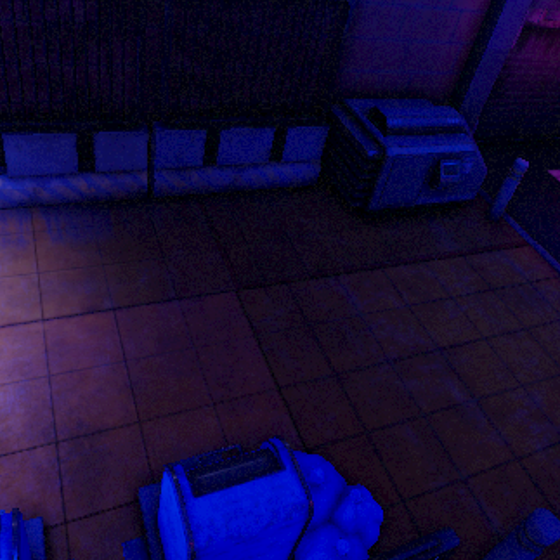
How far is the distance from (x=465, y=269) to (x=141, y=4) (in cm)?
535

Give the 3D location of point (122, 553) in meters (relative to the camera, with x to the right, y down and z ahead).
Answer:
(-1.19, 2.06, 4.45)

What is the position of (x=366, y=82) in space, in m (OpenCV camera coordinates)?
(1.34, -3.07, 8.27)

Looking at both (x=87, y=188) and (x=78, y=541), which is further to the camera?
(x=87, y=188)

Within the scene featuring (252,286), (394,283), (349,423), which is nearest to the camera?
(349,423)

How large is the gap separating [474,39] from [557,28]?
7.76ft

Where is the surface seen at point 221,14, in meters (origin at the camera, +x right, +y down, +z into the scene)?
(-0.68, -3.11, 6.25)

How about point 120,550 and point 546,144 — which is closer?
point 120,550

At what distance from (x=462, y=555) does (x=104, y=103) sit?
6346mm

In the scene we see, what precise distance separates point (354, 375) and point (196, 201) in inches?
130

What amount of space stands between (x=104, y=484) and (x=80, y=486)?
189 mm

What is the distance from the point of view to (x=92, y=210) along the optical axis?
281 inches

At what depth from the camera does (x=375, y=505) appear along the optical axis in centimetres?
448

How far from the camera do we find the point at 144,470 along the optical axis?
493cm

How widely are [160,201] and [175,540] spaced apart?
473cm

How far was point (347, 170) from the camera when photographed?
7688 mm

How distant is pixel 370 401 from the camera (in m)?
5.87

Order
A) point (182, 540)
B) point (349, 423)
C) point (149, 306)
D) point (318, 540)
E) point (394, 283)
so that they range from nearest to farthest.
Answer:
1. point (182, 540)
2. point (318, 540)
3. point (349, 423)
4. point (149, 306)
5. point (394, 283)

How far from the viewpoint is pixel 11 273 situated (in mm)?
6178

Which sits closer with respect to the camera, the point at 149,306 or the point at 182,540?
the point at 182,540

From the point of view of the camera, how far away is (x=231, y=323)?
6258 millimetres

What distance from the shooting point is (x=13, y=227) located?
6666 mm

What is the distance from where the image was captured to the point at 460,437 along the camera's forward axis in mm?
5756
